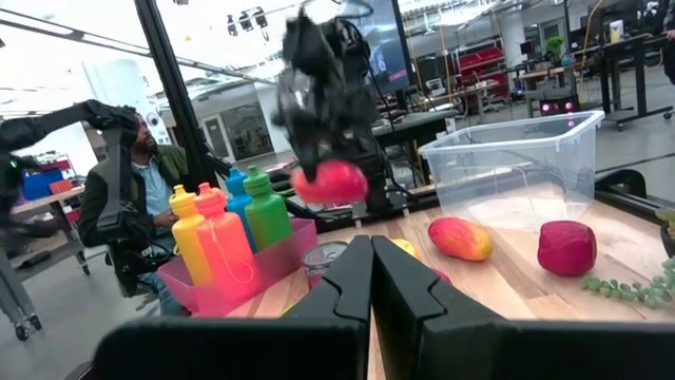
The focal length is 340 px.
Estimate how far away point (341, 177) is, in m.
0.480
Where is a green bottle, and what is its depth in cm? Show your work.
Position in the image: (266, 212)
Endpoints: (250, 166), (276, 242)
Apparent span = sqrt((276 - 250)^2 + (242 - 166)^2) = 80 px
Real span ≈ 14.4 cm
Depth = focal length * real span / apparent span = 340 * 14.4 / 80 = 61.2 cm
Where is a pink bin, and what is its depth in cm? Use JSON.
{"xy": [207, 301], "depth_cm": 51.8}
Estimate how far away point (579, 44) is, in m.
4.501
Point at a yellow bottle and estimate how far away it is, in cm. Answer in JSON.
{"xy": [181, 201], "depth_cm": 54.8}
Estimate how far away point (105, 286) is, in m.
3.294
